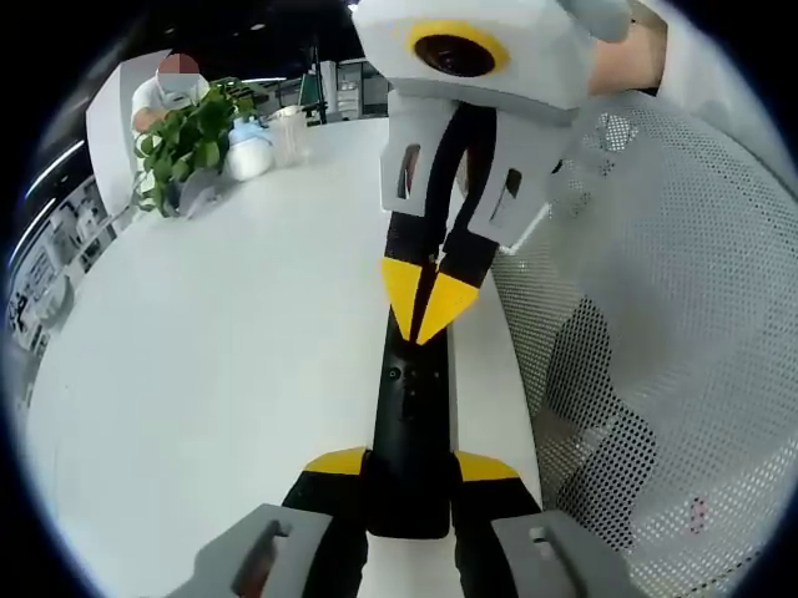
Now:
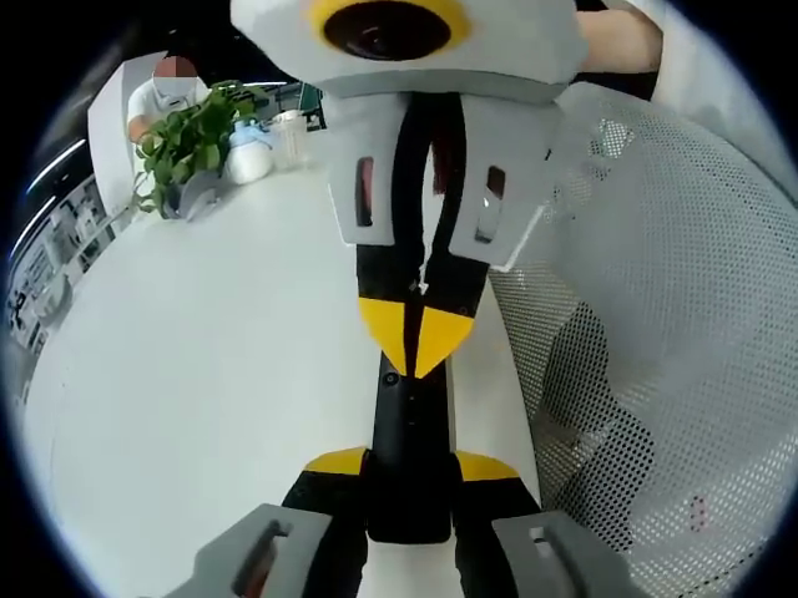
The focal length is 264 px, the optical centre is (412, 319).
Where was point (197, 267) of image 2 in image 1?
[197, 265]
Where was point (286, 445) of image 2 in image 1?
[286, 443]
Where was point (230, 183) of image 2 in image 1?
[229, 180]
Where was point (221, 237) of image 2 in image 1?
[221, 234]
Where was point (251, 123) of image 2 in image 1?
[250, 120]
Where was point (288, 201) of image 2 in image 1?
[288, 197]
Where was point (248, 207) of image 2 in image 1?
[248, 203]
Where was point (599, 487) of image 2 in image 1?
[600, 486]
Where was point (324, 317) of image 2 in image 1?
[324, 313]
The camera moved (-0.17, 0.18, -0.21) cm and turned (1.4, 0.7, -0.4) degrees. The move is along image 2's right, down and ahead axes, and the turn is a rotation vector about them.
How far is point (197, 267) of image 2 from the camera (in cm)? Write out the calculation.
Match in image 1: (197, 265)
Lens distortion: too large to triangulate
Estimated depth ≈ 24.2 cm
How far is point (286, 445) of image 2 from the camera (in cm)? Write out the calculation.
Match in image 1: (286, 443)
Lens distortion: too large to triangulate
Estimated depth ≈ 12.5 cm
